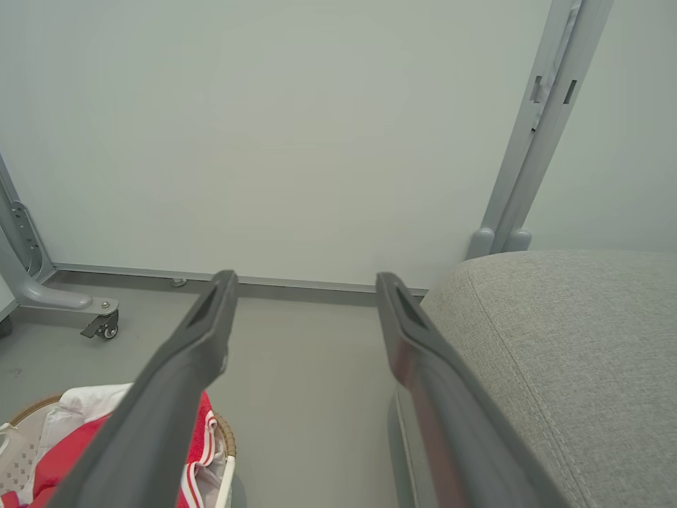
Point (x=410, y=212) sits 27.2 in from the camera.
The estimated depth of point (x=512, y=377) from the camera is 11.8 in.
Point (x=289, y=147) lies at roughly 24.3 in from the camera.
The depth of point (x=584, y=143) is 24.7 in.
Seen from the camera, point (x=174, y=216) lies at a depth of 27.0 in.
